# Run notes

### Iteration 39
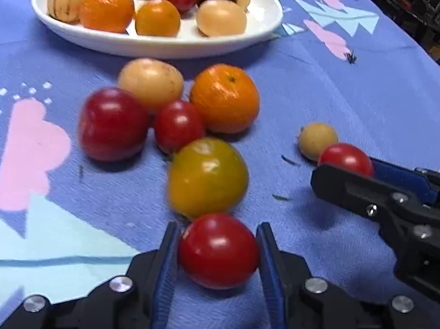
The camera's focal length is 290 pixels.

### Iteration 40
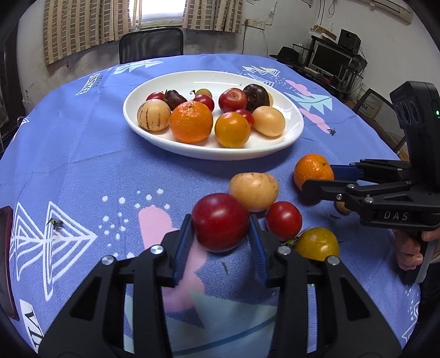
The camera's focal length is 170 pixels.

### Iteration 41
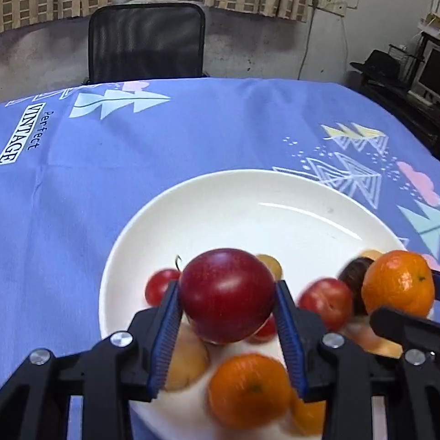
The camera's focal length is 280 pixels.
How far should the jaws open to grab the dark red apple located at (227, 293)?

Best guess: 3.7 cm.

